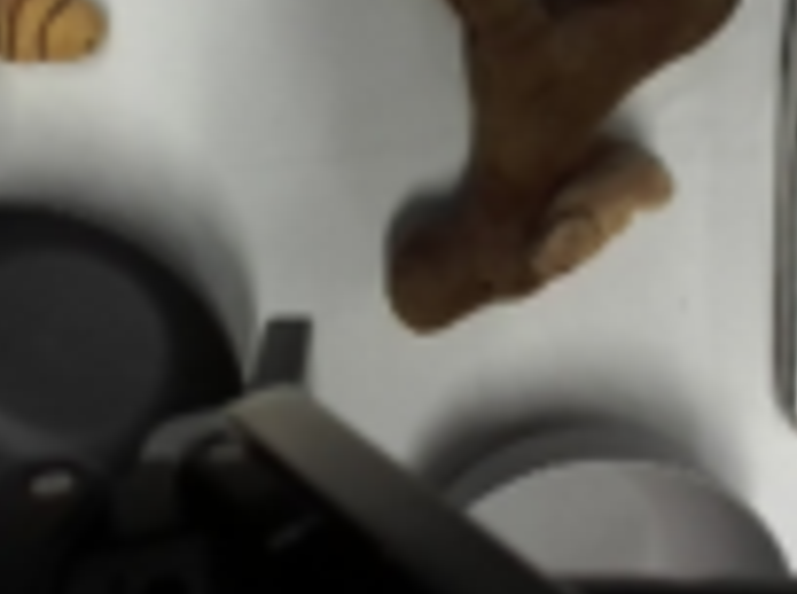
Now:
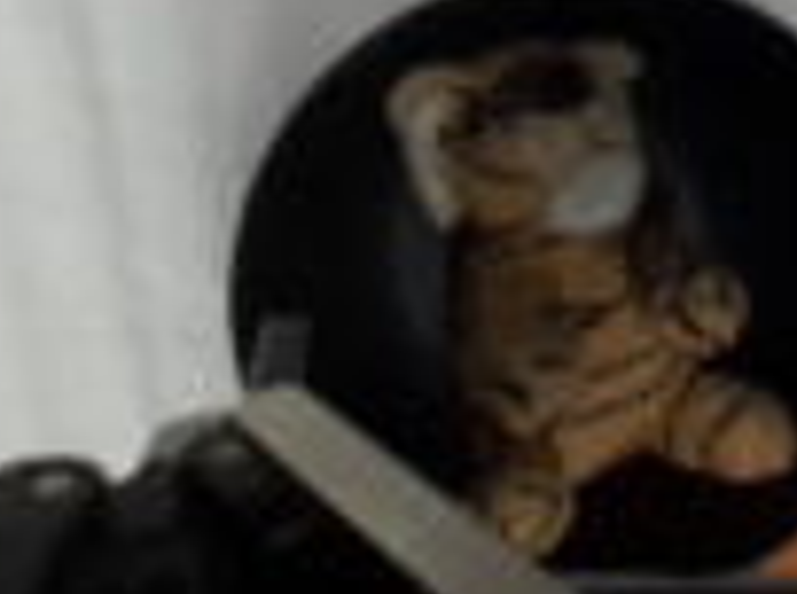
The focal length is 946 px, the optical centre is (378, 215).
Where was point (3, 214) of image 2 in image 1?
out of view
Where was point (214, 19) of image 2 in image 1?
out of view
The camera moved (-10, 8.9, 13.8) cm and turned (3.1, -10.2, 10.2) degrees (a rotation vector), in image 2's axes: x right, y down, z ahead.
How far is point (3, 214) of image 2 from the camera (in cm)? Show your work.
Match in image 1: out of view, so can't triangulate
Depth by eye ≈ 31.0 cm
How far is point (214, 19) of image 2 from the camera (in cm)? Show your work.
Match in image 1: out of view, so can't triangulate
Depth by eye ≈ 29.0 cm
